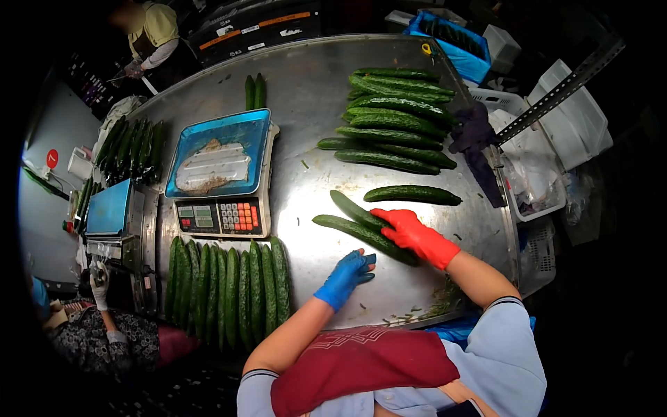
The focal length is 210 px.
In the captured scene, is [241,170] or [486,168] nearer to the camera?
[241,170]

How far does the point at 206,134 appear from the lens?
1.618ft

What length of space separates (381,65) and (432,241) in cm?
65.9

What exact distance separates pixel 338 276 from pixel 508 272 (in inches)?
19.43

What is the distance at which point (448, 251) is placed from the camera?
1.187ft

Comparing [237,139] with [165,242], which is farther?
[165,242]

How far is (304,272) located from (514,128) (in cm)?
72.0

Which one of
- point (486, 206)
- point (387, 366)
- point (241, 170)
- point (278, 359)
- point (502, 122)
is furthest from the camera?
point (502, 122)

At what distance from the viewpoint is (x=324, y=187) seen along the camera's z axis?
21.67 inches

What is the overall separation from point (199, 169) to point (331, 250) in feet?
1.36

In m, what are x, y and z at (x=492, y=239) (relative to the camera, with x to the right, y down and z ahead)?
(0.416, 0.089, 0.488)

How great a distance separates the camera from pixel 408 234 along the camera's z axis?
0.40m

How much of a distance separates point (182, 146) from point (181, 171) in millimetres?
85

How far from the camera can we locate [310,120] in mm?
604

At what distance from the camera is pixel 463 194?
0.52 metres

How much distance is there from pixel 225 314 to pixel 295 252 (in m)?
0.25

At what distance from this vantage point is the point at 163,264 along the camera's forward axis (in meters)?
0.52

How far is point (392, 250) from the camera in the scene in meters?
0.47

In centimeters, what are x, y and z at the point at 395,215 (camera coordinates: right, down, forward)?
(11.0, 1.5, 44.1)

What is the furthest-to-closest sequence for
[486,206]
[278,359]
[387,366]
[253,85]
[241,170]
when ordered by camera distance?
[253,85], [486,206], [241,170], [278,359], [387,366]

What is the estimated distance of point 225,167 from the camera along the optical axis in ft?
1.53

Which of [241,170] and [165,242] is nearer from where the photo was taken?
[241,170]

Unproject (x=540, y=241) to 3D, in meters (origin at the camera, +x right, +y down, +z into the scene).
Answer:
(1.242, 0.208, 0.900)
